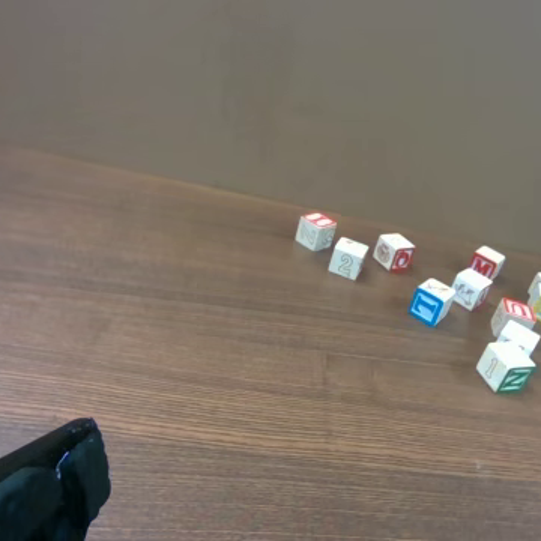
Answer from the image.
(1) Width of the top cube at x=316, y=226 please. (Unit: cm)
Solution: Looks like 3.9 centimetres.
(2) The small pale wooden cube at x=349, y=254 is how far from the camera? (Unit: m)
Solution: About 0.491 metres from the camera.
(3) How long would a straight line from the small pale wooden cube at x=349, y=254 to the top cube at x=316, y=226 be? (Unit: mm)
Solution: Looks like 55 millimetres.
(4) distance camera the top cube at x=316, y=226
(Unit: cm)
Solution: Maybe 52.1 centimetres.
